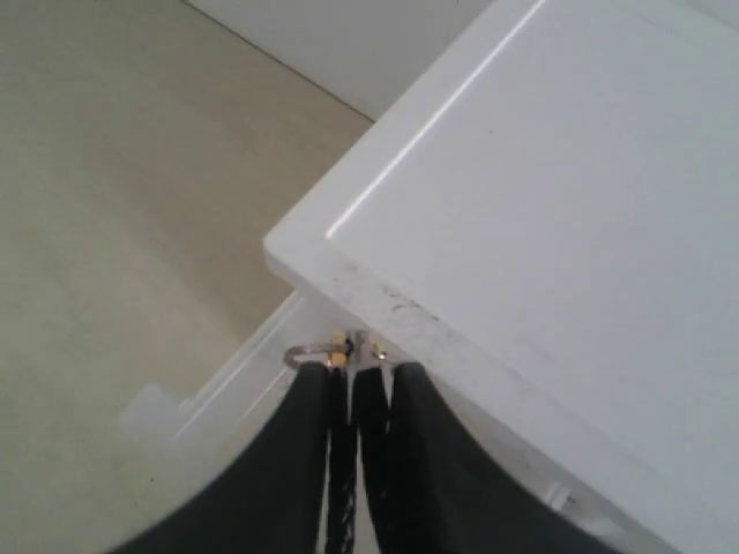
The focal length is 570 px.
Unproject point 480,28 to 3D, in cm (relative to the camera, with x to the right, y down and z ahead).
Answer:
(5.9, -11.7, 29.7)

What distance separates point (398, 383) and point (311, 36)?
1.602 ft

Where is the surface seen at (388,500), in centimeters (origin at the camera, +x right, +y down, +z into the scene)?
(0.4, 4.5, 10.5)

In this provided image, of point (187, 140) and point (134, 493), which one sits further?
point (187, 140)

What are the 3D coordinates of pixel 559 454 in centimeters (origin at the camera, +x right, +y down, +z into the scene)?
(6.8, 7.1, 20.2)

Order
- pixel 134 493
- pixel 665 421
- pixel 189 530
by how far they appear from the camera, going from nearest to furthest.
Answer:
pixel 189 530 < pixel 665 421 < pixel 134 493

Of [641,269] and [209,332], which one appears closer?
[641,269]

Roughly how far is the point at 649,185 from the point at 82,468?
417mm

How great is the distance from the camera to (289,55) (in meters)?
0.585

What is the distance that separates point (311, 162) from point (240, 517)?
506 mm

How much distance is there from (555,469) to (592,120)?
6.38 inches

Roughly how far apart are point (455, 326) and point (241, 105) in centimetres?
43.7

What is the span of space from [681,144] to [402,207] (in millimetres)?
137

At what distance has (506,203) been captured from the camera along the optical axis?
252mm

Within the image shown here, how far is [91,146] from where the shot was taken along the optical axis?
1.818 feet

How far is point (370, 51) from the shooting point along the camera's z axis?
0.495 metres

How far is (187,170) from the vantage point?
0.545 metres

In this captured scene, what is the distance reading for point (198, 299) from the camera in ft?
1.589

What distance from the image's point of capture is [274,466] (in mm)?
77

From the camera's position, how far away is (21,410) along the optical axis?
436 millimetres

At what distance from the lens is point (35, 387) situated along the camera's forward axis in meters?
0.444

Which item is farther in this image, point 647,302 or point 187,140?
point 187,140

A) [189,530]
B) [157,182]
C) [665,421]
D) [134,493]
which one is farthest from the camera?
[157,182]
